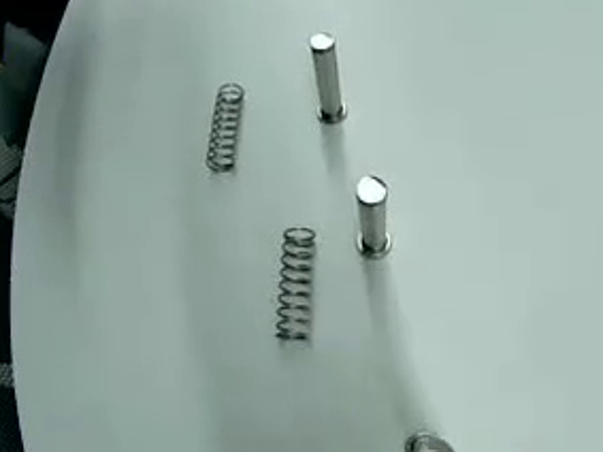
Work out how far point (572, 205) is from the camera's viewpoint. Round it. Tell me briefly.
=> 21 cm.
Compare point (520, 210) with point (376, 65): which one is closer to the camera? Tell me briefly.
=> Point (520, 210) is in front.
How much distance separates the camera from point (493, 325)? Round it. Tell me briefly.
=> I'd say 19 cm.
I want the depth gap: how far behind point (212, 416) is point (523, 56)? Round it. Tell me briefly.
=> About 5 cm further away.
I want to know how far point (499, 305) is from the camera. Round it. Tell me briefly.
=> Depth: 19 cm.
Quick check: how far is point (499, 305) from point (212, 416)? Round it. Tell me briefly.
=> roughly 15 cm
